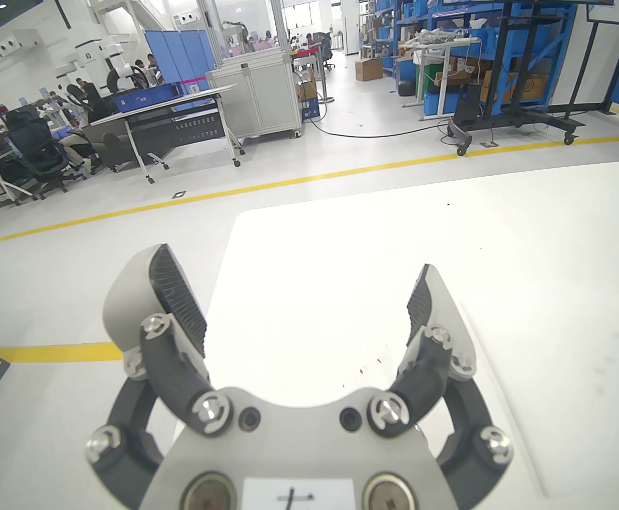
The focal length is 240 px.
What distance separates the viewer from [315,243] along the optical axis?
414 millimetres

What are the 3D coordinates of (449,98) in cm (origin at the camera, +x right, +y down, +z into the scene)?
(152.0, -169.2, 251.1)

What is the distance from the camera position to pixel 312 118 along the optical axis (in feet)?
10.75

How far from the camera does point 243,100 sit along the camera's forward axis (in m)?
2.56

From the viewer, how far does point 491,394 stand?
8.95 inches

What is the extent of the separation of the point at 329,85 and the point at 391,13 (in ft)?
5.68

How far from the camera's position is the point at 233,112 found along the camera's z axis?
2619 mm

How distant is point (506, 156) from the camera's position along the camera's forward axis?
71.92 inches

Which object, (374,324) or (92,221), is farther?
(92,221)

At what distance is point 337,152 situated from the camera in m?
2.33

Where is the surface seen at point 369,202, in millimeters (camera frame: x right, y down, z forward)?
(117, -104, 471)

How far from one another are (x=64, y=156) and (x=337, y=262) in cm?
442.1

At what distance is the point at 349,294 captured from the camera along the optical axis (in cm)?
33.4

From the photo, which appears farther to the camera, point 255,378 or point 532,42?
point 532,42

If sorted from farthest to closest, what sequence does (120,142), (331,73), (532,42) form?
(331,73) → (120,142) → (532,42)

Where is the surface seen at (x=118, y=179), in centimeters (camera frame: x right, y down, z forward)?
(-240.1, -94.9, 286.5)

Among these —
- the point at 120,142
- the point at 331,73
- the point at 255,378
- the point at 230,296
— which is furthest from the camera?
the point at 331,73

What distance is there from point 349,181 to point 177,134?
1.89 m

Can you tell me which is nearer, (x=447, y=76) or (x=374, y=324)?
(x=374, y=324)

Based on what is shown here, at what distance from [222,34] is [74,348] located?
299.3 centimetres

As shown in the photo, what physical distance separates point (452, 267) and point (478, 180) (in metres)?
0.25

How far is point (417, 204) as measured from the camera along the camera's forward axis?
0.45 m

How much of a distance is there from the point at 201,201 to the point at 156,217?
41.3 cm
